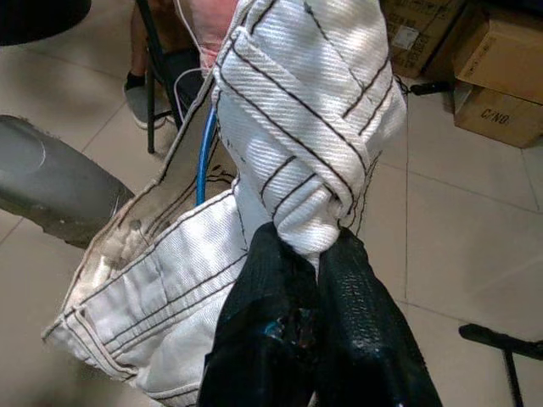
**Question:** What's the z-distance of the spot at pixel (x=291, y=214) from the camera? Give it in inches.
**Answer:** around 2.8 in

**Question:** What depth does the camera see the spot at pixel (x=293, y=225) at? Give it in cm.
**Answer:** around 7.1 cm

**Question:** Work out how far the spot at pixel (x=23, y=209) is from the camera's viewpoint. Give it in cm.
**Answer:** around 33.6 cm

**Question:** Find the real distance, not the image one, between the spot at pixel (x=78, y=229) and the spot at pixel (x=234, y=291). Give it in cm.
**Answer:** around 39.5 cm

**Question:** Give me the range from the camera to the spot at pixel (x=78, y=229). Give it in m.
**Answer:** around 0.394 m

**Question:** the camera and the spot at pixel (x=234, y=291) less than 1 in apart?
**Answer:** no

